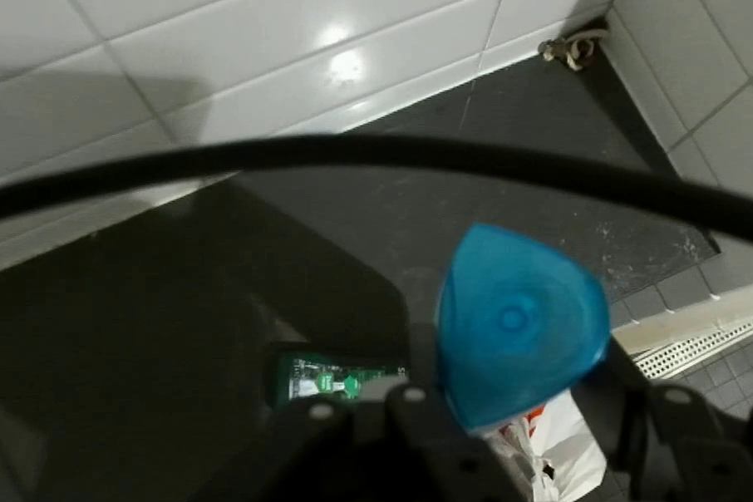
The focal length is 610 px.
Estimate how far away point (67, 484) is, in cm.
42.0
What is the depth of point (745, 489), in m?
0.091
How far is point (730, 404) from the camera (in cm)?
147.6
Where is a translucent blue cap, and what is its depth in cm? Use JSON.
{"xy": [525, 333], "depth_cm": 14.9}
